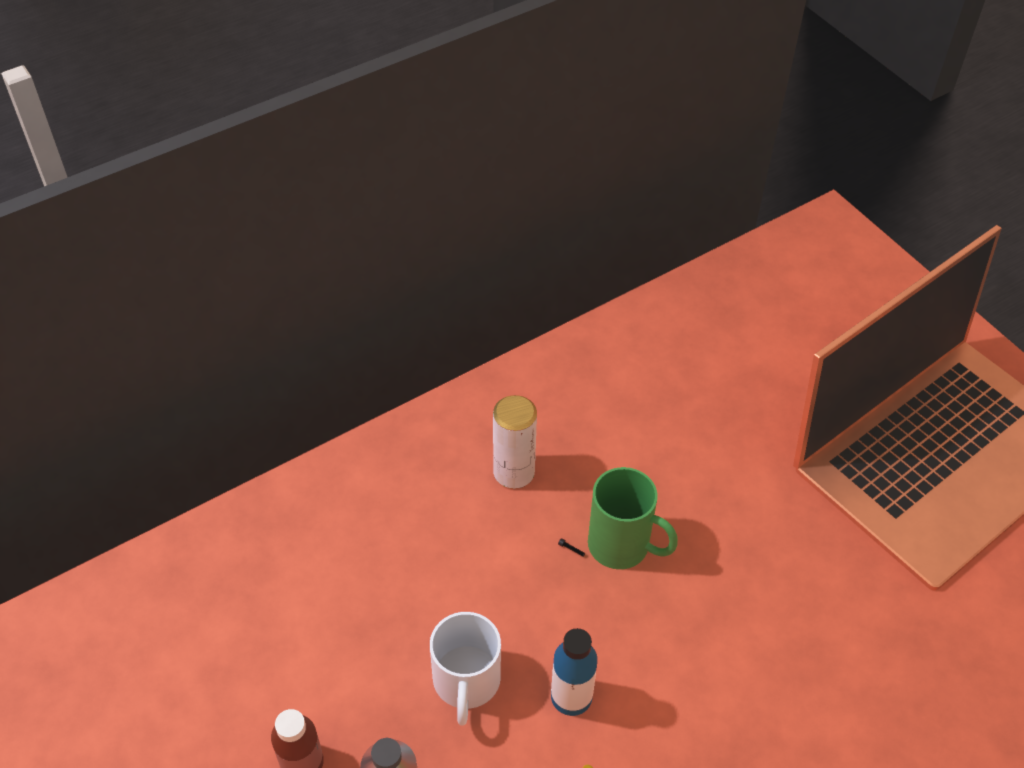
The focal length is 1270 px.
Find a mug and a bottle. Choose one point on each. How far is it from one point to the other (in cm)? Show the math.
Mug: pixel (465, 654), depth ~ 146.7 cm
Bottle: pixel (296, 741), depth ~ 131.2 cm
Gap across the image ~ 17.9 cm
Depth gap = 146.7 - 131.2 = 15.5 cm
Straight-line distance = sqrt(gap across the image**2 + depth gap**2) = sqrt(17.9**2 + 15.5**2) = 23.7 cm
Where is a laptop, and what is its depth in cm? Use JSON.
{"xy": [919, 425], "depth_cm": 166.7}
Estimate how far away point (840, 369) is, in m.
1.528
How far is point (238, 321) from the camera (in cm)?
162.9
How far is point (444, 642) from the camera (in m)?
1.443
